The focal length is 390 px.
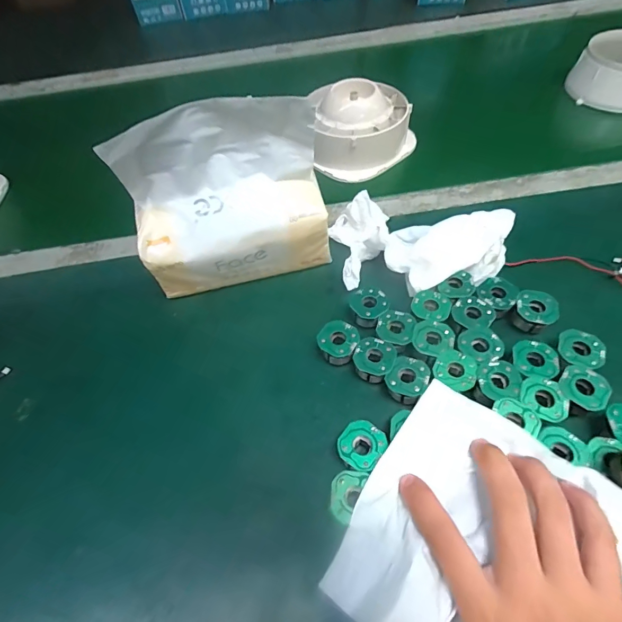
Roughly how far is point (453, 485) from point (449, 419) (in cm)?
4.1

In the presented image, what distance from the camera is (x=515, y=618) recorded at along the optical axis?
18.3cm

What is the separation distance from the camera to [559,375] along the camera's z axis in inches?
10.72

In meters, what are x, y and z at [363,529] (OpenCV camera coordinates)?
(0.031, 0.129, 0.228)

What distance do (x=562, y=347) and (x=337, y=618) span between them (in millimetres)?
322

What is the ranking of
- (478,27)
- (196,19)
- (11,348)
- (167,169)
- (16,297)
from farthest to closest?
(196,19)
(478,27)
(16,297)
(11,348)
(167,169)

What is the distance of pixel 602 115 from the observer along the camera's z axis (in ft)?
1.846

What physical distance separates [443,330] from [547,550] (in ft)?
0.494

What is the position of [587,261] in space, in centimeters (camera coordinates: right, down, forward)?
(25.0, -4.5, 35.1)

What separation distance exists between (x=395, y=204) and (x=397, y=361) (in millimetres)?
204

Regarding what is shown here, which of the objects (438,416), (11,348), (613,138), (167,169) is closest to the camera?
(438,416)

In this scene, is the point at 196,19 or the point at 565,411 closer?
the point at 565,411

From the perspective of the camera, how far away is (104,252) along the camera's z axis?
42.3cm

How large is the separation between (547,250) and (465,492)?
9.82 inches

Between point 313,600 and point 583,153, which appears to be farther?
point 583,153

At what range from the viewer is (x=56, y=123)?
0.506 m

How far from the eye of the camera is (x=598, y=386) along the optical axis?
26.6 cm

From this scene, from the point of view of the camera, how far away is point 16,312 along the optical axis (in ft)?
1.262

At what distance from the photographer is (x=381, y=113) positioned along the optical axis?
46.0 cm

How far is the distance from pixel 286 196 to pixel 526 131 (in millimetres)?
555

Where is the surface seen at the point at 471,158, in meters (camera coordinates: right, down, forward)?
(0.300, -0.285, 0.724)

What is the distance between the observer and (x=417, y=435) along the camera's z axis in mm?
249

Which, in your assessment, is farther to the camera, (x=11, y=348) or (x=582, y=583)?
(x=11, y=348)
